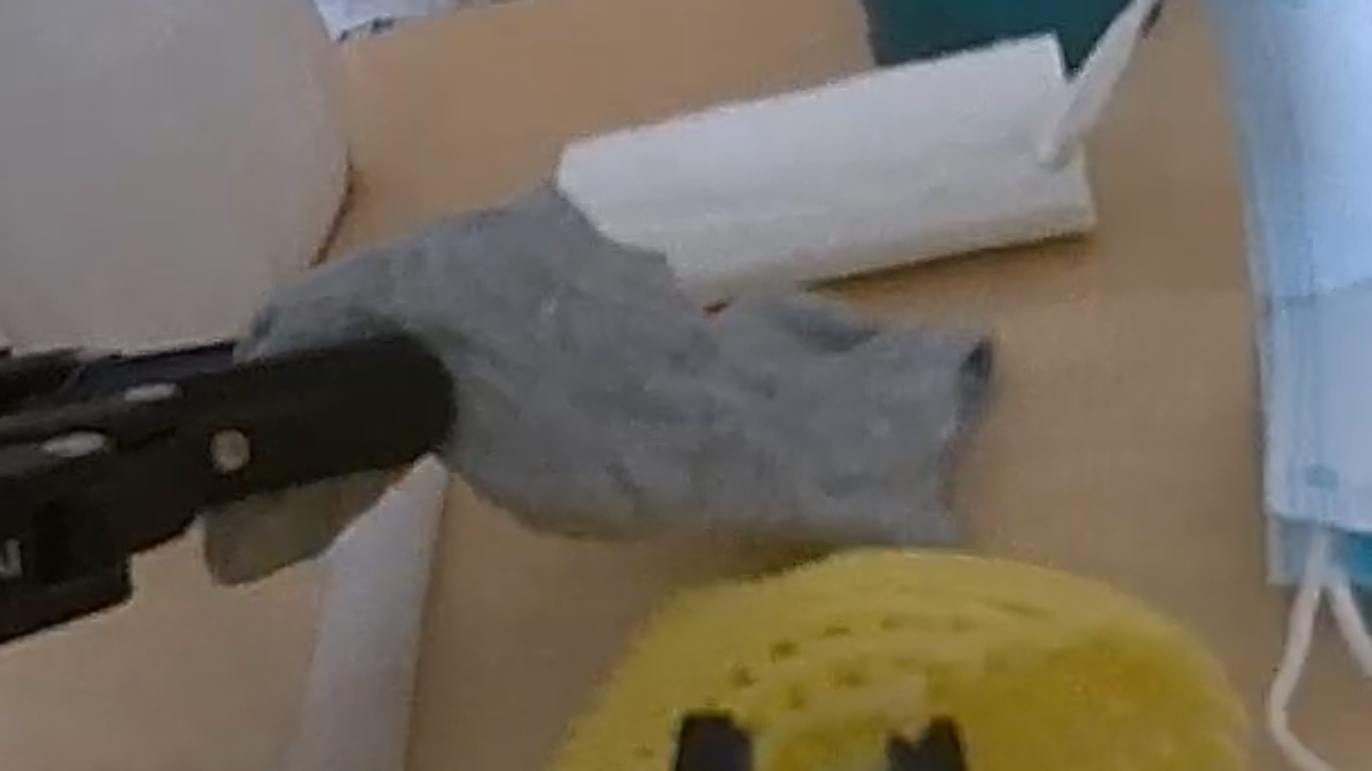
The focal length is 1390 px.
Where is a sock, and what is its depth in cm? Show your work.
Location: (634, 365)
Edge pixels: (311, 273), (955, 501)
Apparent span = √((955 - 311)² + (501 - 273)²) = 683 px
Physical span ≈ 11.3 cm
Distance = focal length × physical span / apparent span = 1390 × 11.3 / 683 = 23.0 cm
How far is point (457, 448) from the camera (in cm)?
21.1
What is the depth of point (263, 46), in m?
0.372
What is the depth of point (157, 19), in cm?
32.5
